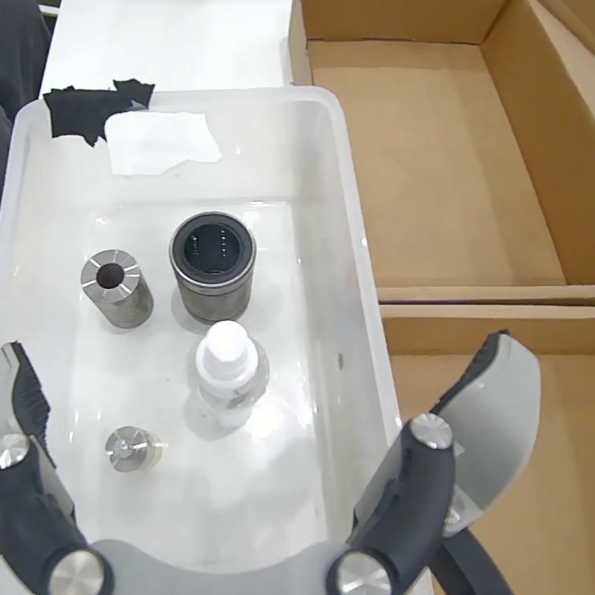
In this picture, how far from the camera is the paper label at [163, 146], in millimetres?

Approximately 261 millimetres.

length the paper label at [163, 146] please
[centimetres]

It measures roughly 7.3 centimetres.

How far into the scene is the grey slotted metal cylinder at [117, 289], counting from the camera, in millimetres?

It's 239 millimetres away.

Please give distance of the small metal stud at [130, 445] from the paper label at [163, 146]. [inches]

Estimated: 7.7 inches.

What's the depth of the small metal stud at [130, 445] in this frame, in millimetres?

Roughly 212 millimetres from the viewpoint.

